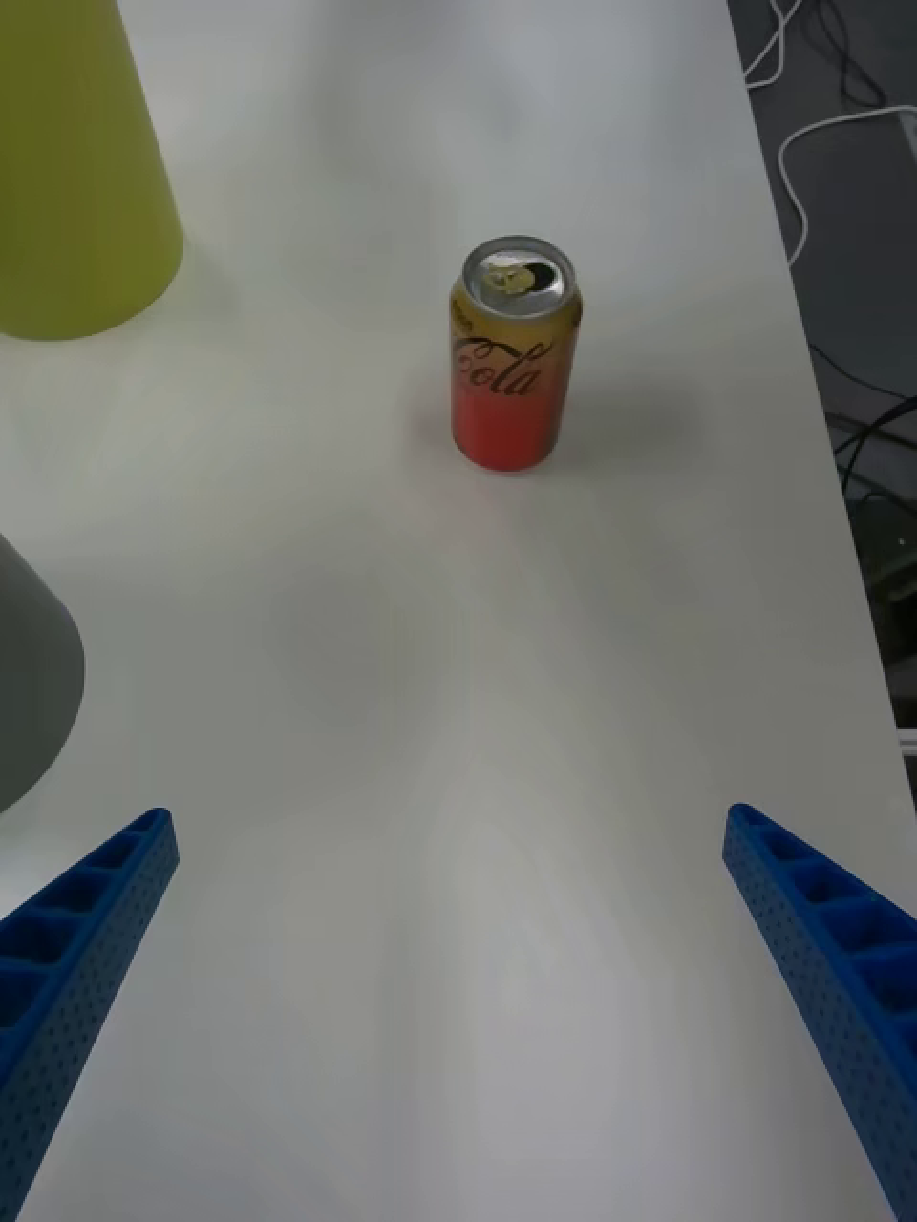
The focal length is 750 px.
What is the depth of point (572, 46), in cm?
57.9
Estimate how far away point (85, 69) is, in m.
0.367
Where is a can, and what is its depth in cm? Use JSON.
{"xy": [514, 379], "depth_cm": 36.4}
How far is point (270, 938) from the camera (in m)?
0.344
